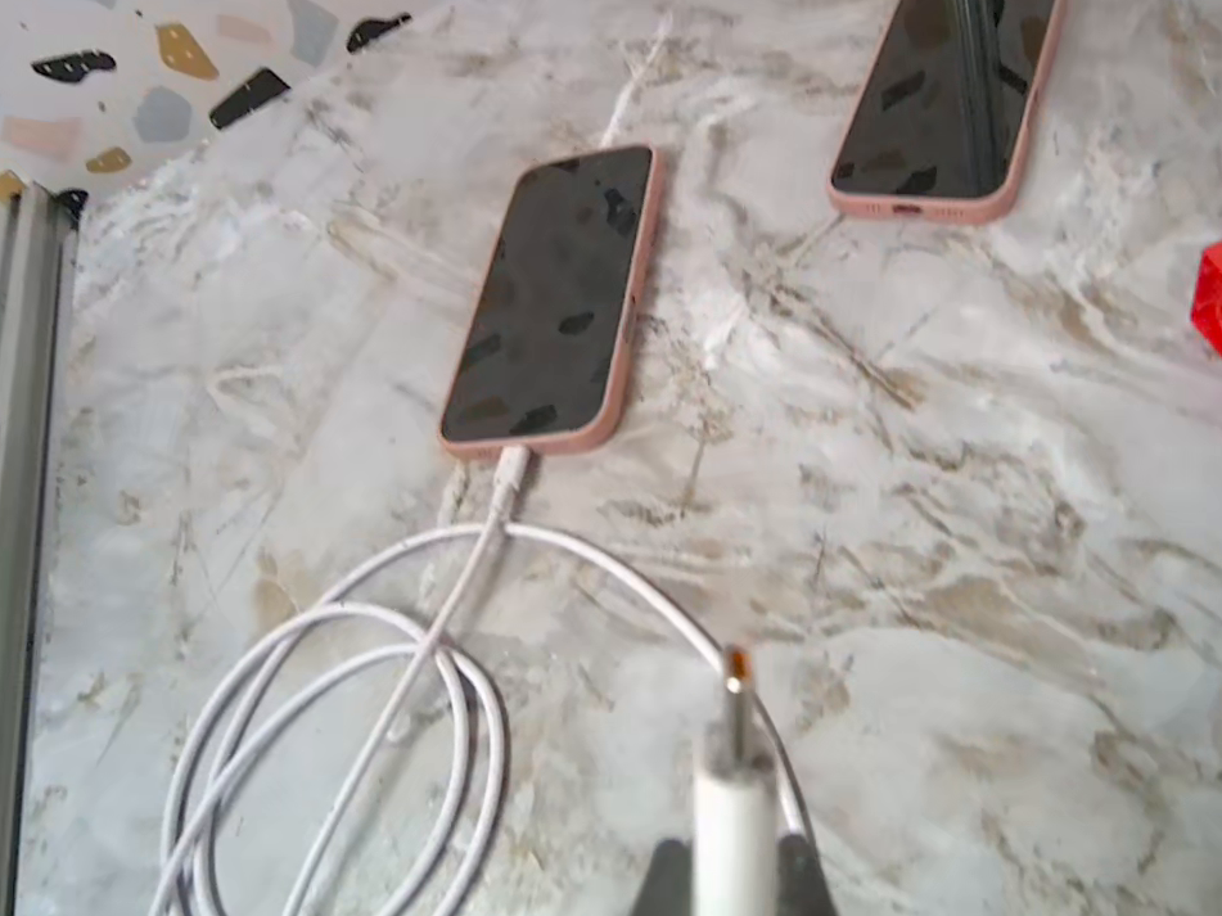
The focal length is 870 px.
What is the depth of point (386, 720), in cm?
26.8
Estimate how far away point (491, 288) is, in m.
0.368
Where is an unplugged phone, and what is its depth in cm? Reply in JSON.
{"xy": [951, 84], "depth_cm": 35.9}
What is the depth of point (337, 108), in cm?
52.1
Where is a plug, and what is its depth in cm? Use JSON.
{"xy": [733, 777], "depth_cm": 6.5}
